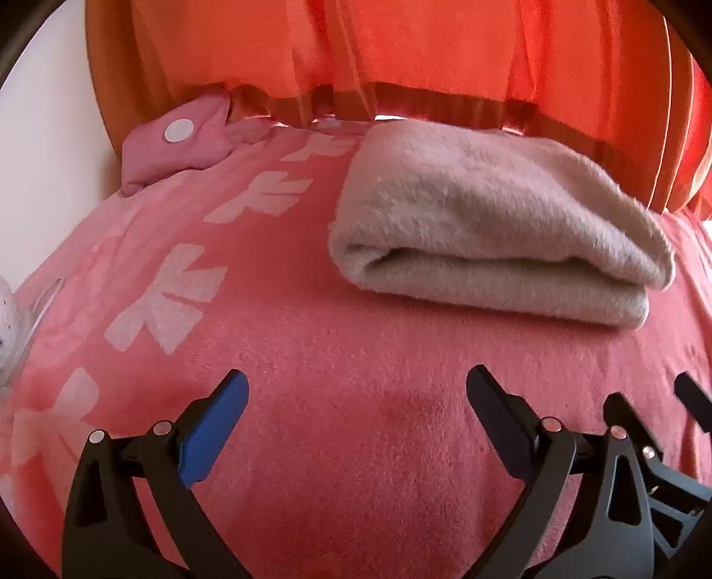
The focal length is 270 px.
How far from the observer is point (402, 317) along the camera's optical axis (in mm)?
156

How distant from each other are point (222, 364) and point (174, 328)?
0.053 meters

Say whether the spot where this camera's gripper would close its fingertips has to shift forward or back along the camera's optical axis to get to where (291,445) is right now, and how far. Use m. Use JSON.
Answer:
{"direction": "back", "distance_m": 0.022}

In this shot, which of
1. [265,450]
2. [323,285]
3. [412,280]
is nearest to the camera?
[265,450]

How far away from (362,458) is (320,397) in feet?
0.118

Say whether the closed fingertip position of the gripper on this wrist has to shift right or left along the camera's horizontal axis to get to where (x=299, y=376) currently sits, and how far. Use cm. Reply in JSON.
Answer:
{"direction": "left", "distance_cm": 2.7}

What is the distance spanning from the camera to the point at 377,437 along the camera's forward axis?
0.363 ft

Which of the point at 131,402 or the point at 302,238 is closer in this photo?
the point at 131,402

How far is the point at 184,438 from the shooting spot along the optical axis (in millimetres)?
58

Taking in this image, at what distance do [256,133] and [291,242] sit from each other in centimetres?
32.9

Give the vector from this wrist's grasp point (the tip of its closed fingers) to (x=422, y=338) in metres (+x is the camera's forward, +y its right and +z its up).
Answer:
(0.016, 0.038, 0.010)

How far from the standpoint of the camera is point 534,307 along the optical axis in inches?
5.14

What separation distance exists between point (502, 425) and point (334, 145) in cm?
40.2

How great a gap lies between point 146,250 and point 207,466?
10.05 inches

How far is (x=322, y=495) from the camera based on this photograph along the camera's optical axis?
9.4 cm

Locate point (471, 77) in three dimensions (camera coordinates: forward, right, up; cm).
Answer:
(31.8, 19.6, 35.7)

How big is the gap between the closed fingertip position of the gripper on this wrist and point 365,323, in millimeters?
31

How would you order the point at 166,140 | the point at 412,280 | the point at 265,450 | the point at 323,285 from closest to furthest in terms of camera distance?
the point at 265,450
the point at 412,280
the point at 323,285
the point at 166,140

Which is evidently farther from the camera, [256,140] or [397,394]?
[256,140]

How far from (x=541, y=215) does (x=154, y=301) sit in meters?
0.257

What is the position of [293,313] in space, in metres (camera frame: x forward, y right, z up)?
(0.160, -0.036, -0.012)

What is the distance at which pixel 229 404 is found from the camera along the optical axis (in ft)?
0.285

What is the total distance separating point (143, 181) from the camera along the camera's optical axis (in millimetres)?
326

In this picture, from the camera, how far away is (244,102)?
38.1cm

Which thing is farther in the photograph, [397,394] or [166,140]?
[166,140]

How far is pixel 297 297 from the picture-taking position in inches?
6.64

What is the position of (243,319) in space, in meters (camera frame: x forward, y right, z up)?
(0.160, -0.068, -0.016)
